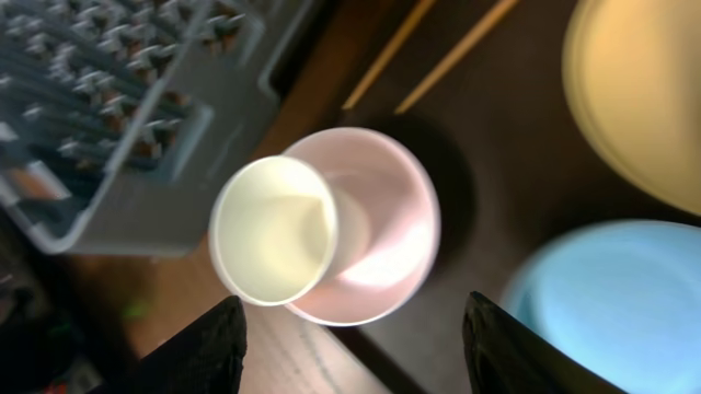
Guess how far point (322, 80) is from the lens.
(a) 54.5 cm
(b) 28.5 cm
(b)
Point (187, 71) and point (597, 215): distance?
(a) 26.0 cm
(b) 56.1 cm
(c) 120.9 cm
(a)
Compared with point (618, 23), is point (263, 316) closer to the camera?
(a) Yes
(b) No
(b)
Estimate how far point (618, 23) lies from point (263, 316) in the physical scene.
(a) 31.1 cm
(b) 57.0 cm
(a)
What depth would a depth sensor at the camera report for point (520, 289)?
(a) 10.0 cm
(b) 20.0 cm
(b)
